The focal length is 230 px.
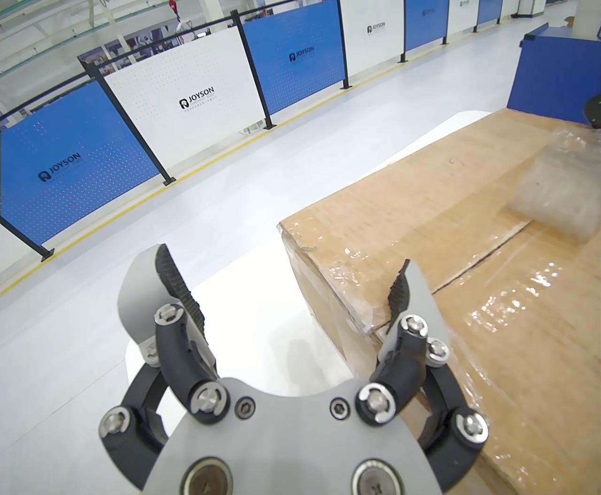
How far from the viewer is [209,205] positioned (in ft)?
6.015

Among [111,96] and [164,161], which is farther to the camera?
[164,161]

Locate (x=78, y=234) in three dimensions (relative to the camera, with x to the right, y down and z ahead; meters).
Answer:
(-2.041, -0.174, 2.055)

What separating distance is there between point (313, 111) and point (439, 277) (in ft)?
10.280

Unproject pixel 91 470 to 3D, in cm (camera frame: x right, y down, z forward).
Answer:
(-80.6, 88.2, 78.5)

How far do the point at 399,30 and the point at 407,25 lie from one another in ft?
0.495

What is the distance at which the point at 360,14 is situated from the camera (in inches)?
102.58

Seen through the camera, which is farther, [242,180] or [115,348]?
[242,180]

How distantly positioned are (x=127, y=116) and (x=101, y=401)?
7.162ft

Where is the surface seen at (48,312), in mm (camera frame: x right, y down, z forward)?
(-1671, 416, 1428)

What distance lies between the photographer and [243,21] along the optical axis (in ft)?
6.771

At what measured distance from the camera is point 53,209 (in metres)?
1.863

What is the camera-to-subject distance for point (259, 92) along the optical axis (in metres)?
2.452

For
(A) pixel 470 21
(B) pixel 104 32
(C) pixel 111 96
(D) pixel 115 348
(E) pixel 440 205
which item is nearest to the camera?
(E) pixel 440 205

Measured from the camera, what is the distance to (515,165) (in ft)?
0.517

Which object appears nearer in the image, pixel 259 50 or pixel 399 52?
pixel 259 50

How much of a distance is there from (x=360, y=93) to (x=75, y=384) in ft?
12.362

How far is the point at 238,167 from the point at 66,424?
6.958 feet

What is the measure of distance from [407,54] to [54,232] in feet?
17.322

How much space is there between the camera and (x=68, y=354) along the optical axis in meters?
1.174

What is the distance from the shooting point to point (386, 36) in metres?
2.975

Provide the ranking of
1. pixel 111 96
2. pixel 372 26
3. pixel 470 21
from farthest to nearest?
pixel 470 21, pixel 372 26, pixel 111 96

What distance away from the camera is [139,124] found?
197.0 centimetres
